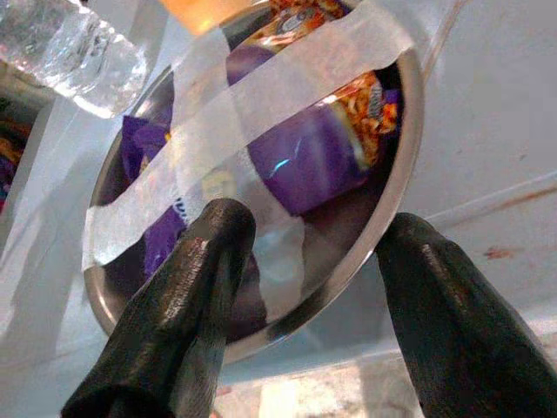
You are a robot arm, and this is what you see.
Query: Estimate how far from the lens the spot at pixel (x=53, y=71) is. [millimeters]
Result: Depth: 230 mm.
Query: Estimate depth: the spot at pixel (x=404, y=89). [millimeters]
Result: It's about 102 mm away.
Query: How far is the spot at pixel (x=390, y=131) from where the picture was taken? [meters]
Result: Roughly 0.104 m.
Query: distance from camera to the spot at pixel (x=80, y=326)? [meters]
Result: About 0.217 m.
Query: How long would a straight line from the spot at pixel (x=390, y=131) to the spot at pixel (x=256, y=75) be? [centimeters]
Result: Close to 5.0 cm.
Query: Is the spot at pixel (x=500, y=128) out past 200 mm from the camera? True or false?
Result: false
